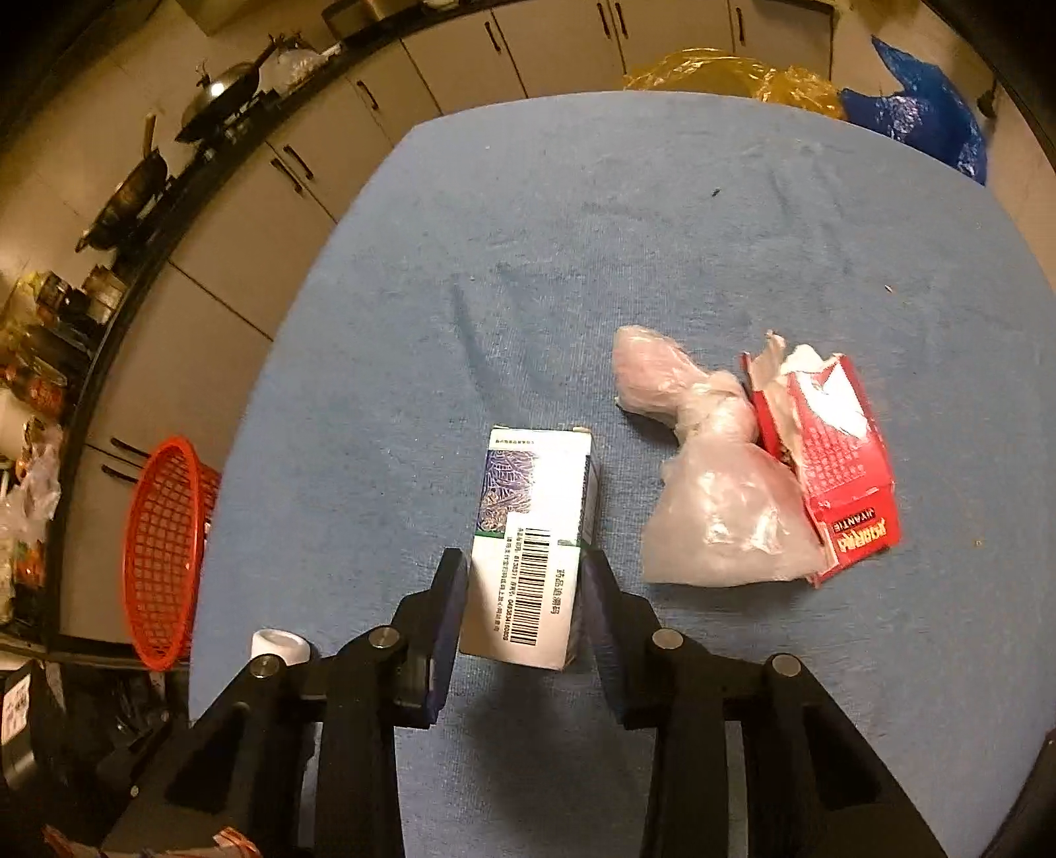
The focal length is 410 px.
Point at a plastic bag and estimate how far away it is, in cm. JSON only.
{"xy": [727, 523], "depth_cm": 9.8}
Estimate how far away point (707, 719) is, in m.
0.054
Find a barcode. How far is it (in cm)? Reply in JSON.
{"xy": [533, 558], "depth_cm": 12.1}
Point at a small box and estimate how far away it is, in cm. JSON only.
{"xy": [536, 511], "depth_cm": 12.6}
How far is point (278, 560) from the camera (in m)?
0.192
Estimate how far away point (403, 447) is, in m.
0.190
